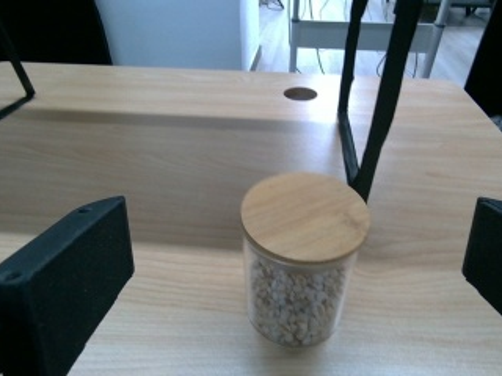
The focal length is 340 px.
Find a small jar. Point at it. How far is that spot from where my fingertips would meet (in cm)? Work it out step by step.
Where the fingertips would meet: pixel (293, 208), depth ≈ 11.2 cm
Small jar: pixel (303, 262), depth ≈ 13.9 cm
Forward = object depth − fingertip depth = 13.9 − 11.2 = 2.7 cm
Right of the fingertips ≈ 0.6 cm
Down from the fingertips ≈ 2.4 cm
Total distance = √(forward² + right² + down²) = √(2.7² + 0.6² + 2.4²) = 3.7 cm
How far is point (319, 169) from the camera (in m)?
0.32
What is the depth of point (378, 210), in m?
0.28
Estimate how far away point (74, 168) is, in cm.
31.7
